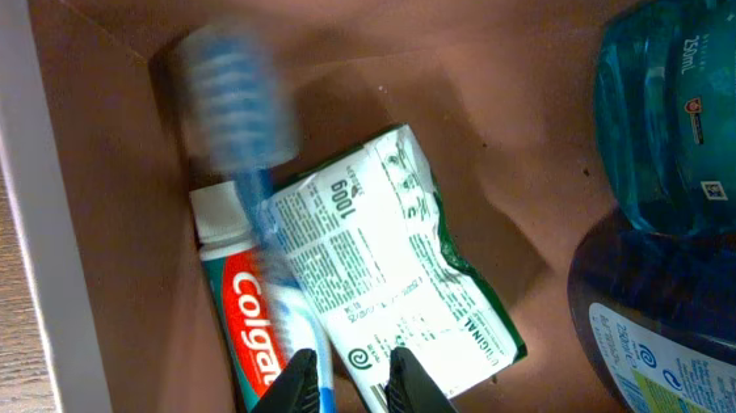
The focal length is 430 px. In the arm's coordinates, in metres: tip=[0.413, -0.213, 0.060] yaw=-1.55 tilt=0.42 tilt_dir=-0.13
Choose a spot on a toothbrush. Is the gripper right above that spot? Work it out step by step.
Toothbrush: pixel (232, 96)
Where the gripper would land: (347, 325)
Offset right in the image ≈ -0.034 m
Offset up in the image ≈ 0.067 m
Image right, in the arm's axes = (cos(yaw), sin(yaw)) = (cos(-1.55), sin(-1.55)) = (0.021, -1.000)
Image up, in the arm's axes = (-sin(yaw), cos(yaw)) = (1.000, 0.021)
Move = offset right × image right + offset up × image up = -0.034 × (0.021, -1.000) + 0.067 × (1.000, 0.021) = (0.066, 0.035) m
Target = tip + move = (0.413, -0.213) + (0.066, 0.035) = (0.479, -0.178) m
Distance to move = √(0.066² + 0.035²) = 0.075 m
Lined up (within 0.02 m)? 0.075 ≥ 0.02, so no
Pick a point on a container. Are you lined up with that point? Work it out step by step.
Container: pixel (459, 60)
Where the gripper would land: (347, 325)
Offset right in the image ≈ 0.043 m
Offset up in the image ≈ 0.090 m
Image right, in the arm's axes = (cos(yaw), sin(yaw)) = (cos(-1.55), sin(-1.55)) = (0.021, -1.000)
Image up, in the arm's axes = (-sin(yaw), cos(yaw)) = (1.000, 0.021)
Move = offset right × image right + offset up × image up = 0.043 × (0.021, -1.000) + 0.090 × (1.000, 0.021) = (0.091, -0.041) m
Target = tip + move = (0.413, -0.213) + (0.091, -0.041) = (0.504, -0.254) m
Distance to move = √(0.091² + (-0.041)²) = 0.100 m
Lined up (within 0.02 m)? 0.100 ≥ 0.02, so no
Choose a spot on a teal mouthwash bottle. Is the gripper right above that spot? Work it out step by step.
Teal mouthwash bottle: pixel (688, 59)
Where the gripper would land: (347, 325)
Offset right in the image ≈ 0.097 m
Offset up in the image ≈ 0.079 m
Image right, in the arm's axes = (cos(yaw), sin(yaw)) = (cos(-1.55), sin(-1.55)) = (0.021, -1.000)
Image up, in the arm's axes = (-sin(yaw), cos(yaw)) = (1.000, 0.021)
Move = offset right × image right + offset up × image up = 0.097 × (0.021, -1.000) + 0.079 × (1.000, 0.021) = (0.081, -0.095) m
Target = tip + move = (0.413, -0.213) + (0.081, -0.095) = (0.494, -0.308) m
Distance to move = √(0.081² + (-0.095)²) = 0.125 m
Lined up (within 0.02 m)? 0.125 ≥ 0.02, so no
